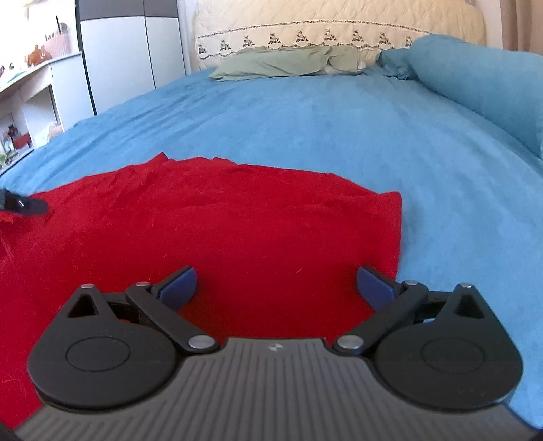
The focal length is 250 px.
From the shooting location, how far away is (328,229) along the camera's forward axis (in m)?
0.160

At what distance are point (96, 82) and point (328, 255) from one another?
1.220 m

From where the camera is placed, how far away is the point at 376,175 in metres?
0.246

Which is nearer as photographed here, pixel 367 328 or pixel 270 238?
pixel 367 328

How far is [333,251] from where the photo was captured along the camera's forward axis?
14.6 centimetres

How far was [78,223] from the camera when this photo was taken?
7.91 inches

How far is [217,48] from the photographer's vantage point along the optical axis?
3.900 feet

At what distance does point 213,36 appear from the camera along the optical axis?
115.8cm

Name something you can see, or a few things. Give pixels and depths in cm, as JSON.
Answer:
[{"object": "rolled blue blanket", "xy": [475, 84], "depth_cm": 37.3}, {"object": "beige headboard", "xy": [339, 20], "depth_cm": 97.2}, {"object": "green pillow", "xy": [288, 62], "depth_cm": 88.4}]

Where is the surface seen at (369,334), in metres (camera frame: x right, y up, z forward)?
(0.026, -0.032, 0.062)

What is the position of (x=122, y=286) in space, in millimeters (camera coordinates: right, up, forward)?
(-97, -41, 134)

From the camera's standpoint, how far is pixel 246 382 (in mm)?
46

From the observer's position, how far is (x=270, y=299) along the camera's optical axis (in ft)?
0.422

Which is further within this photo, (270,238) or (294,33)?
(294,33)

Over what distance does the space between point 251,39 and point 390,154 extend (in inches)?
49.74

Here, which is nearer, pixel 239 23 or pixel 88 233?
pixel 88 233

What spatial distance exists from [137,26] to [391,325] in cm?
156.0

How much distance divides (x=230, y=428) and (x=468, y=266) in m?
0.166
